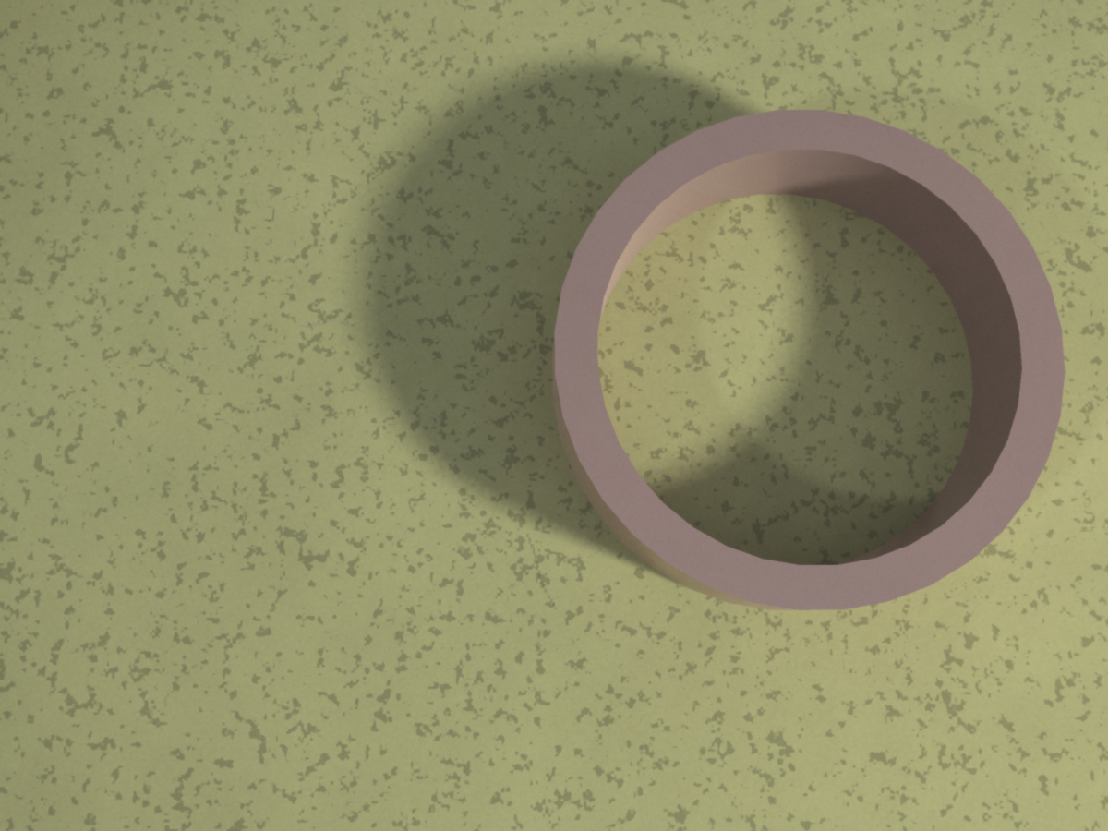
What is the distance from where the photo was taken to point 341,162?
9.52 inches

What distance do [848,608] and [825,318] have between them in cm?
6.2

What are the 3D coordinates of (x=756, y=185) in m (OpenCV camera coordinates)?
(0.040, -0.046, 0.236)

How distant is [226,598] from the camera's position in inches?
8.95

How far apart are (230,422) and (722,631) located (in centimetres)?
10.4

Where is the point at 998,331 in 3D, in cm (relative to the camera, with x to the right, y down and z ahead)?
(8.3, -1.6, 22.2)

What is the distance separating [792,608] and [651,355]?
5.9cm

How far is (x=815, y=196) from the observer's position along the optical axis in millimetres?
241

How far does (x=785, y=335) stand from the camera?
238 millimetres

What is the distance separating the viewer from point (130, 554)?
8.99 inches

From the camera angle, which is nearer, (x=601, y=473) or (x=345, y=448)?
(x=601, y=473)

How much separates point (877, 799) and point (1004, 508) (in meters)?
0.060

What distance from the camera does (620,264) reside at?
0.225 metres

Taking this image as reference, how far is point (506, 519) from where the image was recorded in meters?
0.231

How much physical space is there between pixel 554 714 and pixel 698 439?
0.196 ft

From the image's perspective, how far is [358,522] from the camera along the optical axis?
0.755 feet

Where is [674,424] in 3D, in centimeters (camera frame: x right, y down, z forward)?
(2.4, 0.2, 23.4)

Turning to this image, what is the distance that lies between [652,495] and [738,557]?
1.8cm

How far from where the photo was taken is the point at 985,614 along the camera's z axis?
230 mm
